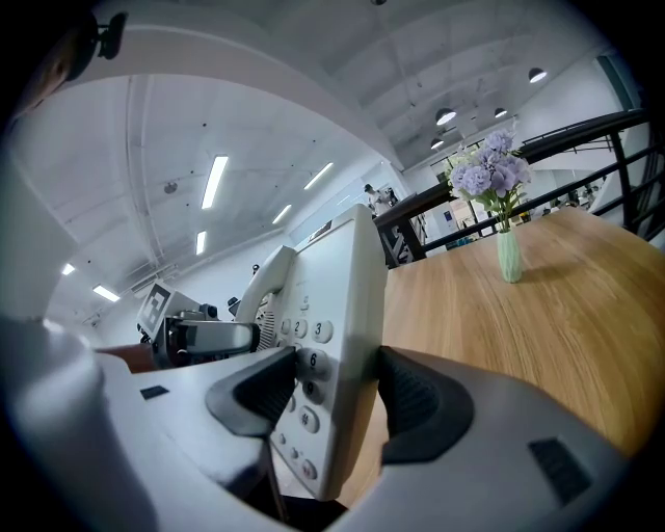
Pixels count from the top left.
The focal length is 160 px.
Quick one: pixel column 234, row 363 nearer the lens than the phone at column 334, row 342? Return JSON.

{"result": true}

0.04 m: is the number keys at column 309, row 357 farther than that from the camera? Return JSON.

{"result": true}

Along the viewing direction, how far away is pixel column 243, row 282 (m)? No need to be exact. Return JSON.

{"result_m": 4.9}

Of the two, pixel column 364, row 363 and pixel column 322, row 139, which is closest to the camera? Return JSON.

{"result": "pixel column 364, row 363"}

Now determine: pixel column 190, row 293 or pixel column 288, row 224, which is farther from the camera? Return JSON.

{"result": "pixel column 288, row 224"}

